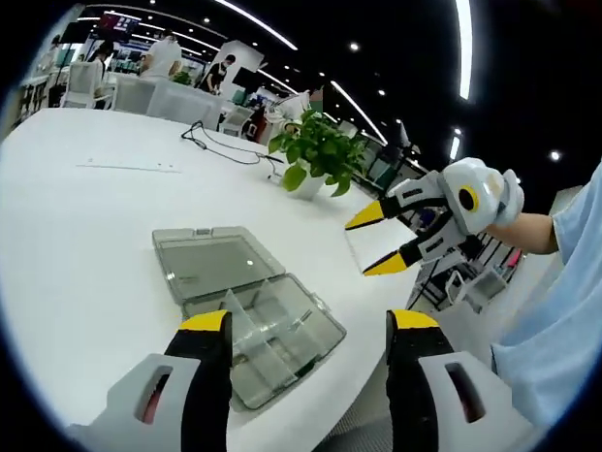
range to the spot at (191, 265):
21.8 cm.
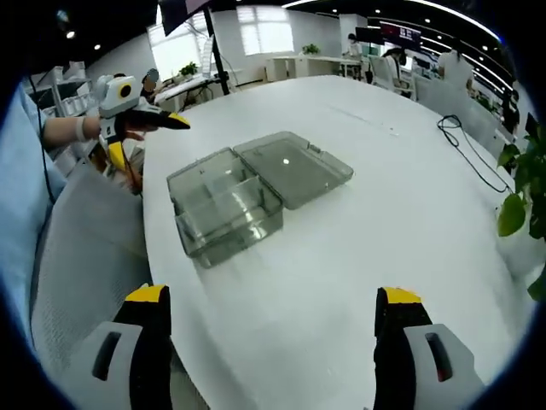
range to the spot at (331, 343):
13.0 cm.
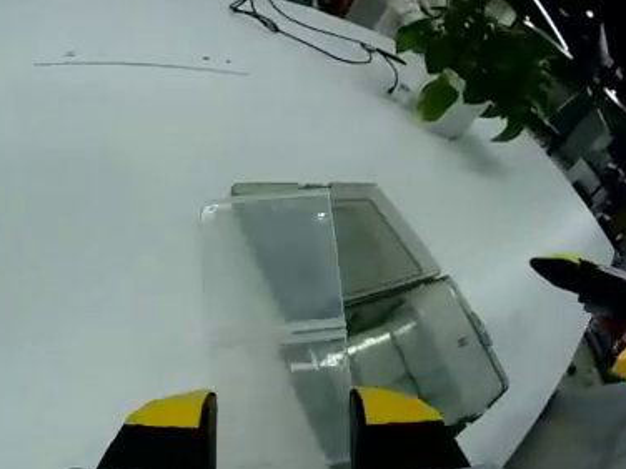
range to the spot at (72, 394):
14.4 cm.
